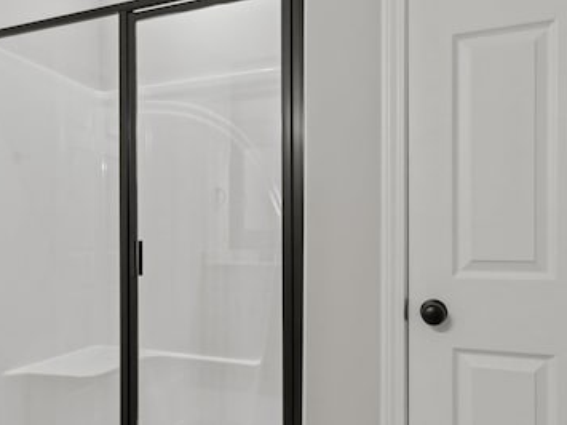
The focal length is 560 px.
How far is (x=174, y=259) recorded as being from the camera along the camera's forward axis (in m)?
2.01

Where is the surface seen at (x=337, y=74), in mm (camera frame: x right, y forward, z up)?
(135, 1460, 353)

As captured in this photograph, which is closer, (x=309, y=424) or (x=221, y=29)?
(x=309, y=424)

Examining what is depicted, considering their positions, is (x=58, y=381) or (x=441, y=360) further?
(x=58, y=381)

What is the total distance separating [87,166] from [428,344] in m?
1.37

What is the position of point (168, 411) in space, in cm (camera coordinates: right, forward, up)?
(-43, 200, -74)

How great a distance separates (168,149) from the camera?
1.97 metres

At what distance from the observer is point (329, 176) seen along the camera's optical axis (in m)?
1.46

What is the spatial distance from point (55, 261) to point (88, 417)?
0.61 m

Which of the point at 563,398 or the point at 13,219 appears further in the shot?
the point at 13,219

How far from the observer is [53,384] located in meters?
2.08

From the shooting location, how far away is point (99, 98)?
2.02m

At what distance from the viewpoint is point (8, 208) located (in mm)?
2147

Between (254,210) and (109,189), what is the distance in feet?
1.80

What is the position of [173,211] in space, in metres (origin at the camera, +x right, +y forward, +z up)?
(-0.40, 2.00, 0.00)

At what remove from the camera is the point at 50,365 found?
6.91ft

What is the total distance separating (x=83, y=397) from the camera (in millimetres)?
2018

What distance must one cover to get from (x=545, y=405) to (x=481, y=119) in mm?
664

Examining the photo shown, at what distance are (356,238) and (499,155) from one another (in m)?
0.38

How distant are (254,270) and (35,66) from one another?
1.18m

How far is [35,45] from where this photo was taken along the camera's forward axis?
2121 mm
